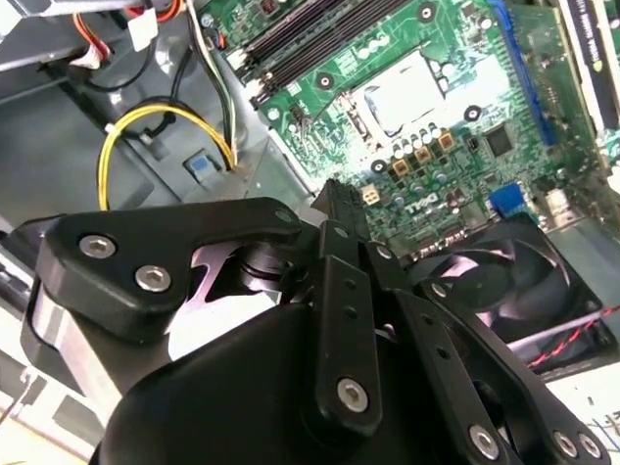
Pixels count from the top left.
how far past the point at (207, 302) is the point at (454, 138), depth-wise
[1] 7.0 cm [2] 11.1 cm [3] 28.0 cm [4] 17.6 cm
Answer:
[4]
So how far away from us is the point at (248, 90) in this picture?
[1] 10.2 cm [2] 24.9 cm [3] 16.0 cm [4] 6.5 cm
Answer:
[2]
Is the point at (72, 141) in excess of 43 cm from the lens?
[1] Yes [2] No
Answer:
[2]
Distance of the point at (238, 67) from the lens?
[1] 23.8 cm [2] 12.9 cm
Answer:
[1]
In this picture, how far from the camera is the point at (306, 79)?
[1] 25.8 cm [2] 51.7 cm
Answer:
[1]
